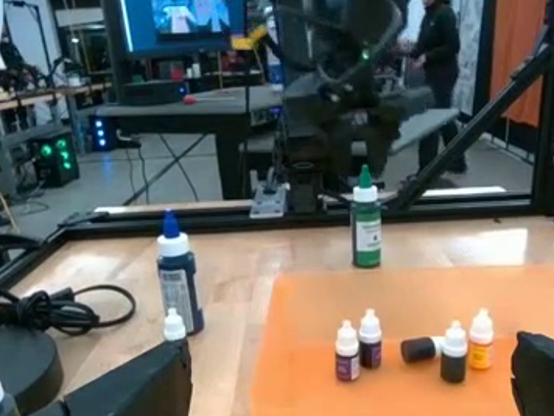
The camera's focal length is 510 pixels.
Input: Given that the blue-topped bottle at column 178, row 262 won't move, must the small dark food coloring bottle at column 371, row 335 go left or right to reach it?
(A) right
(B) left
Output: B
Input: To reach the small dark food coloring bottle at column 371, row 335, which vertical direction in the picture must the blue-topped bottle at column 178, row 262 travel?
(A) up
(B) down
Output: B
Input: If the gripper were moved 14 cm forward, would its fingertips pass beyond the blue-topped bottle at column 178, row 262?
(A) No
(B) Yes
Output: A
